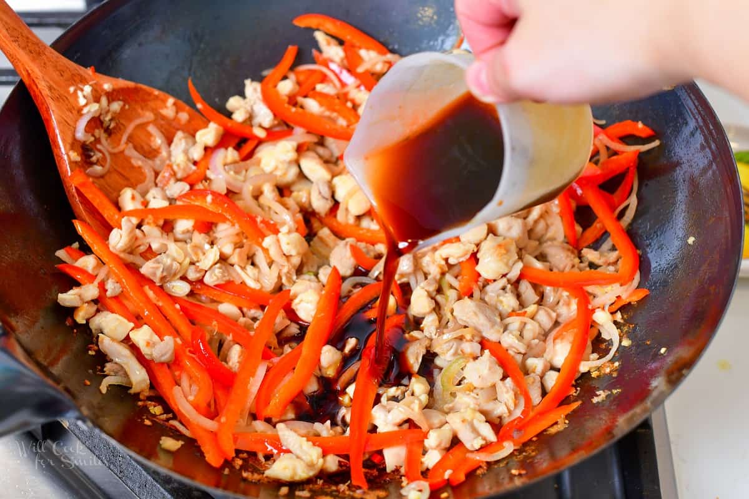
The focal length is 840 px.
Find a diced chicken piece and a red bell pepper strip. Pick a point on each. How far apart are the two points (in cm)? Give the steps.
Diced chicken piece: at (125, 362), depth ≈ 32.8 cm
Red bell pepper strip: at (329, 441), depth ≈ 31.6 cm
Gap in the image plane ≈ 8.6 cm
Depth gap = 32.8 − 31.6 = 1.2 cm
Total distance = √(gap in the image plane² + depth gap²) = √(8.6² + 1.2²) = 8.7 cm
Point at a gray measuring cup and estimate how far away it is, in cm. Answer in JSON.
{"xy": [523, 133], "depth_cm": 27.2}
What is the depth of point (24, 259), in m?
0.332
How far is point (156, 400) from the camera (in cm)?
33.0
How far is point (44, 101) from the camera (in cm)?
35.0
